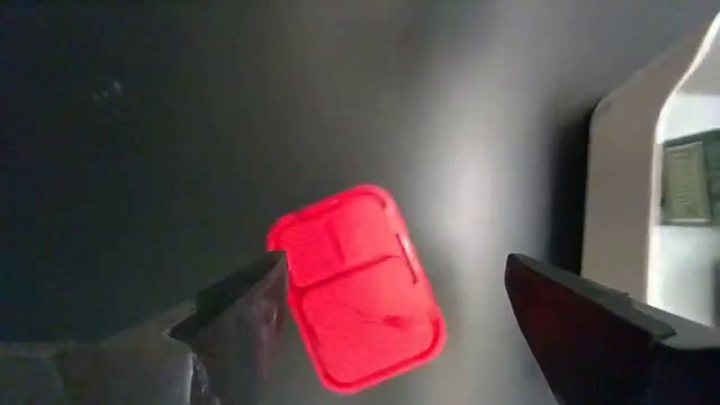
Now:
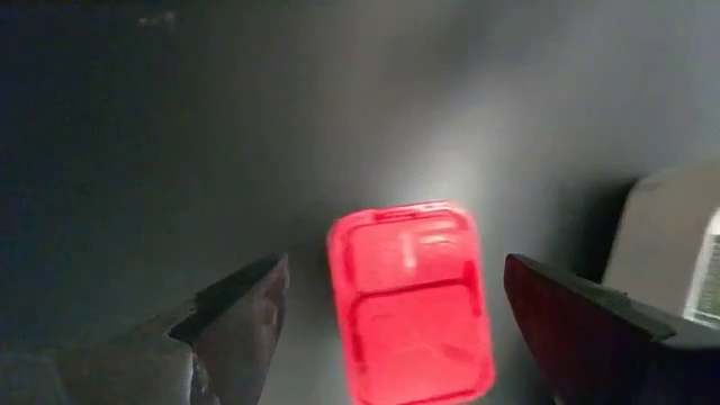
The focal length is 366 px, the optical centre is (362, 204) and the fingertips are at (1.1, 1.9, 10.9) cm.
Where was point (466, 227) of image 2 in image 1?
[385, 204]
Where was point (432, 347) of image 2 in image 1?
[379, 320]
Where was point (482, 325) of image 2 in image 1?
[422, 291]
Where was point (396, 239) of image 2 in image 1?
[321, 230]
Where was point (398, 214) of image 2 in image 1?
[321, 207]
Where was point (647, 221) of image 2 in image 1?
[608, 142]
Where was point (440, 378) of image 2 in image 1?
[393, 347]
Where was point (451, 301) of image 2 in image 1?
[387, 275]
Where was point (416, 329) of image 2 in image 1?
[360, 307]
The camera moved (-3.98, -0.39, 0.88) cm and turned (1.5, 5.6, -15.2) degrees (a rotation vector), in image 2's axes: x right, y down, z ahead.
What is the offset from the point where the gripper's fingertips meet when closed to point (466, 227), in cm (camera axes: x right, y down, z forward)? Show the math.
Match in image 1: (385, 204)
Lens distortion: small
Without the rotation = (385, 204) rotated by (-1.5, -5.6, 15.2) degrees = (348, 215)
Shift in x = 348 - 466 = -118 px
Pixels from centre = 348 - 362 = -14 px
Depth = (focal length × move right - pixels from centre × move ahead) / shift = (366 × (-3.98) - (-14) × 0.88) / (-118) = (-1456.68 - (-12.32)) / (-118) = -1444.36 / (-118) = 12.2 cm
Right of the camera = (x - centre x) × depth / focal length = (466 - 362) × 12.2 / 366 = 3.5 cm
Down from the camera = (y - centre y) × depth / focal length = (227 - 204) × 12.2 / 366 = 0.8 cm
Offset = (right, down, depth) - fingertips = (3.5, 0.8, 12.2) - (1.1, 1.9, 10.9) = (2.4, -1.1, 1.3) cm
Would closing now pinch that exact spot? no
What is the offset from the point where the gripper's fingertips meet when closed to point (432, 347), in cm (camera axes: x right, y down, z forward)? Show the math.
Match in image 1: (379, 320)
Lens distortion: small
Without the rotation = (379, 320) rotated by (-1.5, -5.6, 15.2) degrees = (311, 327)
Shift in x = 311 - 432 = -121 px
Pixels from centre = 311 - 362 = -51 px
Depth = (focal length × move right - pixels from centre × move ahead) / shift = (366 × (-3.98) - (-51) × 0.88) / (-121) = (-1456.68 - (-44.88)) / (-121) = -1411.8 / (-121) = 11.7 cm
Right of the camera = (x - centre x) × depth / focal length = (432 - 362) × 11.7 / 366 = 2.2 cm
Down from the camera = (y - centre y) × depth / focal length = (347 - 204) × 11.7 / 366 = 4.6 cm
Offset = (right, down, depth) - fingertips = (2.2, 4.6, 11.7) - (1.1, 1.9, 10.9) = (1.1, 2.7, 0.8) cm
Would closing now pinch that exact spot? no
